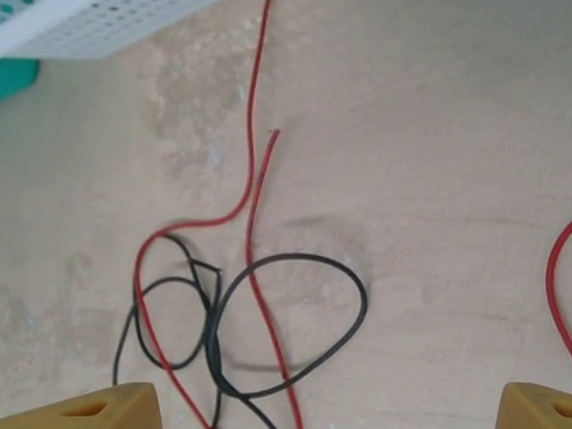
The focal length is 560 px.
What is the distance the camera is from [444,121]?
26.8 cm

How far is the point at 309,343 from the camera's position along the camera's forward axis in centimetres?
30.4

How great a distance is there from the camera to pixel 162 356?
0.366m

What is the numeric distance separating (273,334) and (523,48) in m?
0.198

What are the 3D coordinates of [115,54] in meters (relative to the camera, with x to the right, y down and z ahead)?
(-0.125, -0.118, 0.416)

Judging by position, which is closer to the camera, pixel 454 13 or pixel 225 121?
pixel 454 13

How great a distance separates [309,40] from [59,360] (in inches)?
11.84

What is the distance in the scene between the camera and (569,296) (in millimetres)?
230

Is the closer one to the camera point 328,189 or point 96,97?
point 328,189

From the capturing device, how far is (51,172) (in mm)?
452

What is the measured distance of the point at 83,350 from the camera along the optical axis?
414 millimetres

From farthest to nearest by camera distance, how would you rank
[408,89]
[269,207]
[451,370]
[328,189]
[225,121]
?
[225,121]
[269,207]
[328,189]
[408,89]
[451,370]

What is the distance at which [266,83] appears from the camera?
0.334 metres

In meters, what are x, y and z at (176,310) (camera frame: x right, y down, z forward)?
(-0.070, 0.061, 0.363)

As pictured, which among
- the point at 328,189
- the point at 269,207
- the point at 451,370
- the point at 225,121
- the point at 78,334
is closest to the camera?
the point at 451,370

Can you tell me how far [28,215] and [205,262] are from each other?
19.8 centimetres

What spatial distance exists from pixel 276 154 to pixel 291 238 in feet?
0.167

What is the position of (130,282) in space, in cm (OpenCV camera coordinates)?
(-10.7, 4.6, 39.1)

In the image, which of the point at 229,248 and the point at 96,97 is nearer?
the point at 229,248

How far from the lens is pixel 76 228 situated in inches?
16.87

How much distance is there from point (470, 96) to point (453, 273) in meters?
0.086

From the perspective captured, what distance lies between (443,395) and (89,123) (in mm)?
320

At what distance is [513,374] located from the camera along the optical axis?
242 mm
